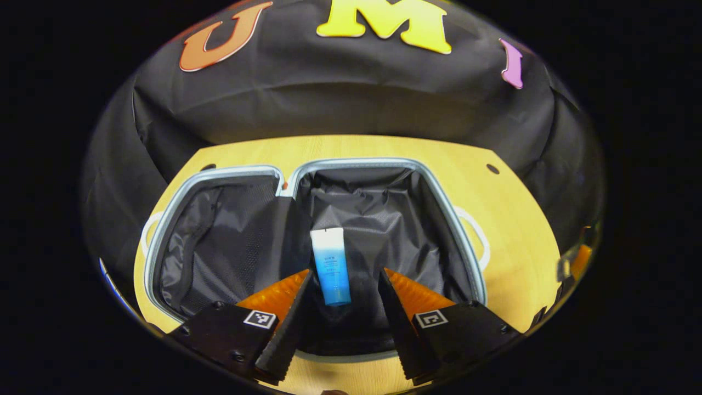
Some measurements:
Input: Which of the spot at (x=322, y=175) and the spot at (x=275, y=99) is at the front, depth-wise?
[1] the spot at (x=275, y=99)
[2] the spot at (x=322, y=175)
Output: [2] the spot at (x=322, y=175)
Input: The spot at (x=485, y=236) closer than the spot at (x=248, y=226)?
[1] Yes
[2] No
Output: [2] No
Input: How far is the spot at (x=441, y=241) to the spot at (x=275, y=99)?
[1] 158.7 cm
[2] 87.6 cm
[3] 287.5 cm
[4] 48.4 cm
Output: [4] 48.4 cm
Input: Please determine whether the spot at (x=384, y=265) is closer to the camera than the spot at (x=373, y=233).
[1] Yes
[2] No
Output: [1] Yes
